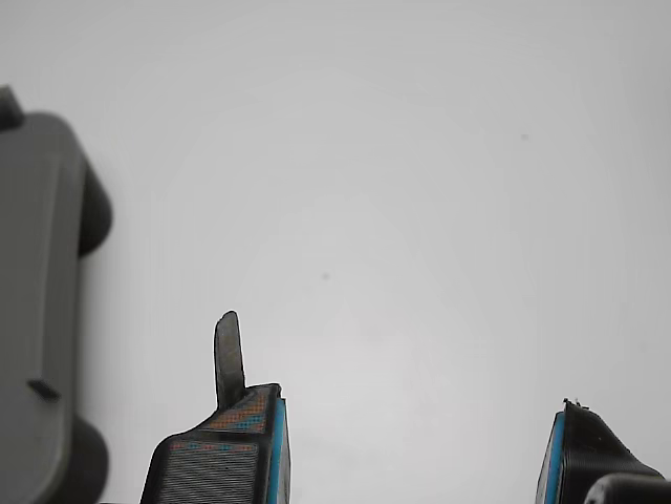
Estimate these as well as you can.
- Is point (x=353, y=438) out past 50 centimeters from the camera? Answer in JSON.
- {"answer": false}
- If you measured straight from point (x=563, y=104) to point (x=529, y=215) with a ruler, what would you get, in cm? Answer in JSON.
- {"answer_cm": 7.4}
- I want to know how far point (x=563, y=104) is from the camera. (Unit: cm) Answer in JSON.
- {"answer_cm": 35.7}
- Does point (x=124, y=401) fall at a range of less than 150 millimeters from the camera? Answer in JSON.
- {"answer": false}
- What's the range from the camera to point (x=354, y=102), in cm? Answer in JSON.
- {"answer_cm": 36.0}
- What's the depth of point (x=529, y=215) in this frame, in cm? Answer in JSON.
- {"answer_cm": 32.8}
